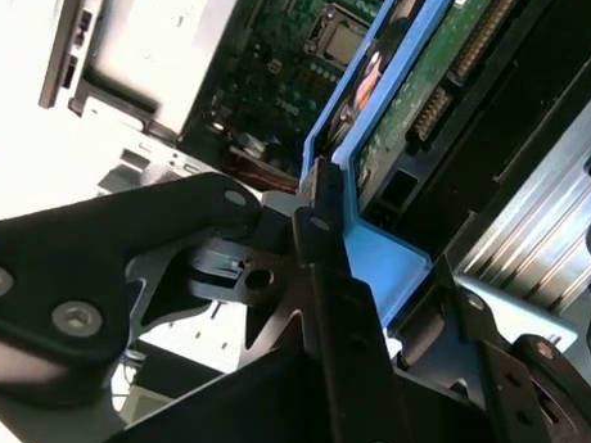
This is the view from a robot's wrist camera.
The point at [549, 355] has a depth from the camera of 0.111 m.
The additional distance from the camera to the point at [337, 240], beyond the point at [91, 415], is 0.046 m.
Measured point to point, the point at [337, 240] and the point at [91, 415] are 0.063 m apart.
